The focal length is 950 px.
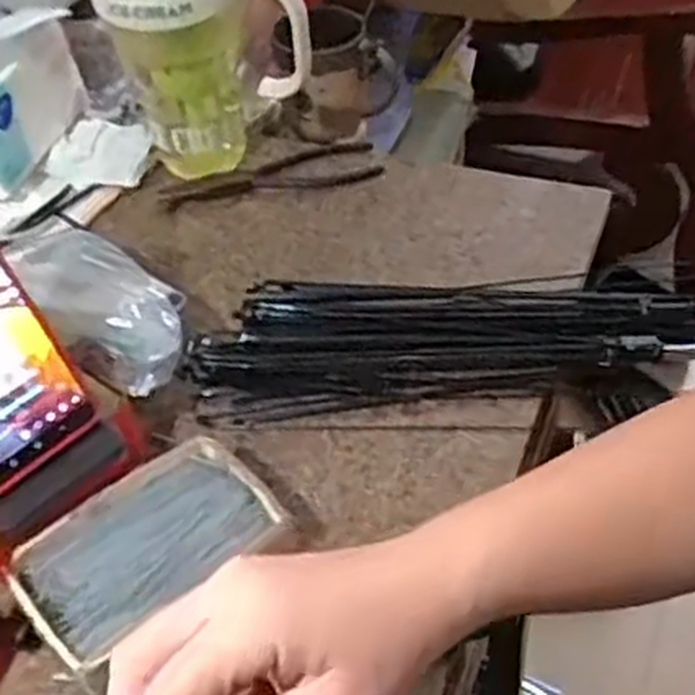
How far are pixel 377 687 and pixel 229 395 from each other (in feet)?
1.05

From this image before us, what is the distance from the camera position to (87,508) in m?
0.51

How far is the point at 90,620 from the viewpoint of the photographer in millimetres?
473

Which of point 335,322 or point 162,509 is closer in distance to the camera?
point 162,509

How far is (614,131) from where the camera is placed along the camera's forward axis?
1.55 m

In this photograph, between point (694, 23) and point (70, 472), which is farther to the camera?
point (694, 23)

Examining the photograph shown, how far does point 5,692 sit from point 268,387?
229 mm

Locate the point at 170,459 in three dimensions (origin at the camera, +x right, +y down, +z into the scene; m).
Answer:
(-0.100, 0.064, 0.542)

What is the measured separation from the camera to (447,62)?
124.3 cm

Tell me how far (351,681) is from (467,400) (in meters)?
0.31

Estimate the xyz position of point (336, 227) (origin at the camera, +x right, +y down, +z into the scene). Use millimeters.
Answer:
(-8, -93, 740)

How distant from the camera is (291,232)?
2.402 feet

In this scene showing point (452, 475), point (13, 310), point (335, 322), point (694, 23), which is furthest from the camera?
point (694, 23)

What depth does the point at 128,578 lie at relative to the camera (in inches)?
19.43

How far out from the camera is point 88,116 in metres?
0.82

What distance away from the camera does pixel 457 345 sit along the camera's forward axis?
2.004 ft

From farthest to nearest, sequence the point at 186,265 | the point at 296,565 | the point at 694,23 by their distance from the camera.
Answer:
the point at 694,23
the point at 186,265
the point at 296,565

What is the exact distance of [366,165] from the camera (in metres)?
0.79

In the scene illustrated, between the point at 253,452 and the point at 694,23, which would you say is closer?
the point at 253,452

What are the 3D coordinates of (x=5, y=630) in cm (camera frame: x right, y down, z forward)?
(-17.9, 14.8, 49.9)

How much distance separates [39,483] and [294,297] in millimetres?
212

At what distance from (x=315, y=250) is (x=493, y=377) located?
0.19 m

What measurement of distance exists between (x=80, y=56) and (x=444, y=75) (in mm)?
531
